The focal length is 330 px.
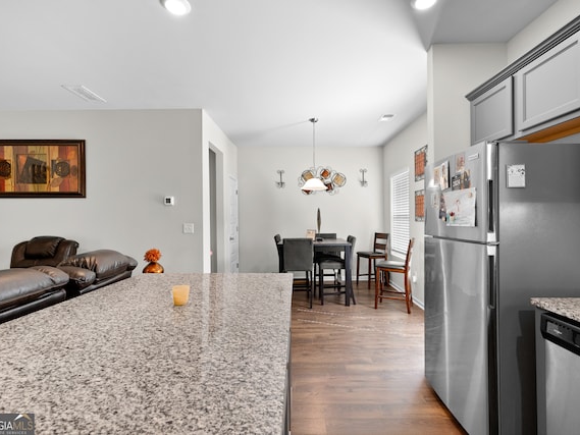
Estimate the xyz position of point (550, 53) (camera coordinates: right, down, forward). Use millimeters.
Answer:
(1331, -837, 1664)

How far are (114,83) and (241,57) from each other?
1.37 m

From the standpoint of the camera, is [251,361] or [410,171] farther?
[410,171]

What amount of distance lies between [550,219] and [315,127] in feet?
11.9

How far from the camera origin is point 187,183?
3963 mm

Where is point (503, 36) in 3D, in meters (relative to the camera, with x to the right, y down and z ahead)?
(1.55, -1.32, 2.38)

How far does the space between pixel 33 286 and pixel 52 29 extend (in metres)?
2.03

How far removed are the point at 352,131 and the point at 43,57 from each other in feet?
12.3

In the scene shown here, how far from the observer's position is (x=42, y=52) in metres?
2.66

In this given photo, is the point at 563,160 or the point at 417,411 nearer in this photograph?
the point at 563,160

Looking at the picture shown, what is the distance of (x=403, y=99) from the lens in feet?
12.1

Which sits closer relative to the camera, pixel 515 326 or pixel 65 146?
pixel 515 326

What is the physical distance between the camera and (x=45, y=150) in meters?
3.98

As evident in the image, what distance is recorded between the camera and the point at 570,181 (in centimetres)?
153

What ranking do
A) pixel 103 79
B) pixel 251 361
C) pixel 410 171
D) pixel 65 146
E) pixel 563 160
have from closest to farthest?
pixel 251 361
pixel 563 160
pixel 103 79
pixel 65 146
pixel 410 171

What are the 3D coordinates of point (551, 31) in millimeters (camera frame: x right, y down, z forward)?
(1621, -1154, 2017)

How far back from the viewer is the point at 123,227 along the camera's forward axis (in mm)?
3973

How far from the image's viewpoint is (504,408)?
5.19ft

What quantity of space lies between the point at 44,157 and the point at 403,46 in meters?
4.10

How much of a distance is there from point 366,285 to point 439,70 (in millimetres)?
4016

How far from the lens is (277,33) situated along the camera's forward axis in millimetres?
2371

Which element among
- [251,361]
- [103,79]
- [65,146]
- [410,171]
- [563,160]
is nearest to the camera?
[251,361]

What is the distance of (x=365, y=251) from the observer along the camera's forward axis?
6129mm
